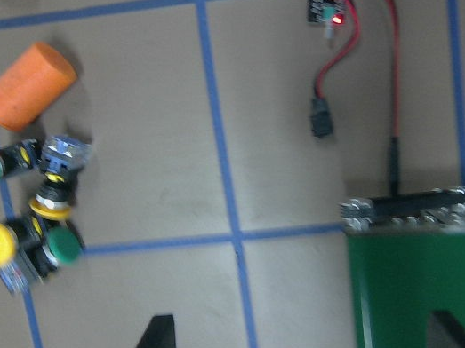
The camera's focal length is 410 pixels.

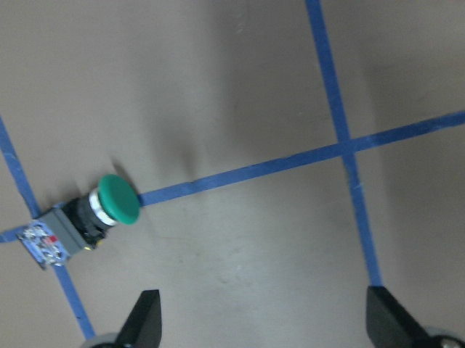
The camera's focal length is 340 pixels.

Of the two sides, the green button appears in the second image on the left.
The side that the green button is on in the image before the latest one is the left.
